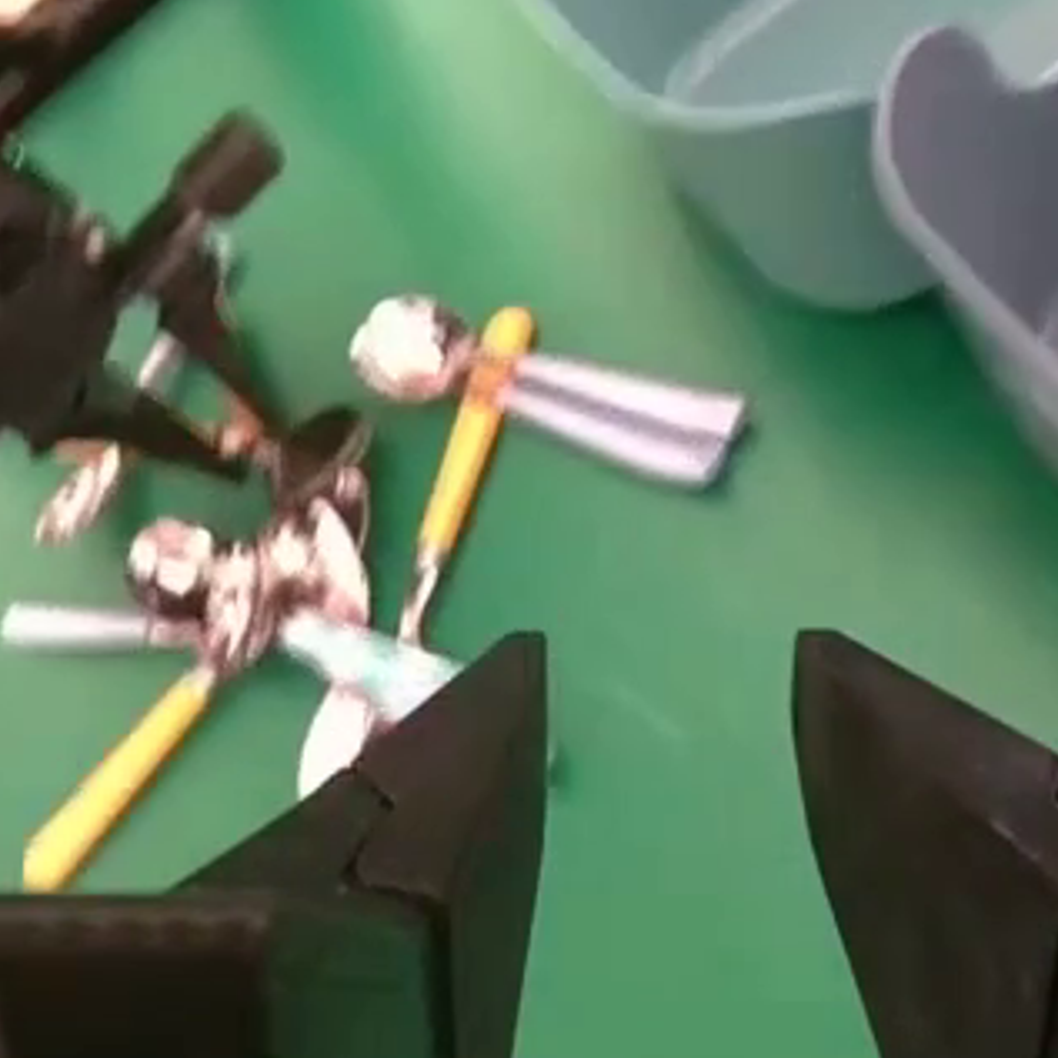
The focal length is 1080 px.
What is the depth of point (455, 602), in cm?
36.8
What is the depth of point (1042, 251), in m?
0.292
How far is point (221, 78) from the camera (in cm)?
56.5
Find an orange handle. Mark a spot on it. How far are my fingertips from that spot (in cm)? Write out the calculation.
Where the fingertips would meet: at (672, 677), depth ~ 10.9 cm
Orange handle: at (508, 332), depth ~ 39.5 cm
Forward = object depth - fingertip depth = 39.5 - 10.9 = 28.6 cm
Right of the fingertips ~ -3.2 cm
Down from the fingertips ~ -7.7 cm
Straight-line distance = sqrt(forward**2 + right**2 + down**2) = sqrt(28.6**2 + (-3.2)**2 + (-7.7)**2) = 29.8 cm
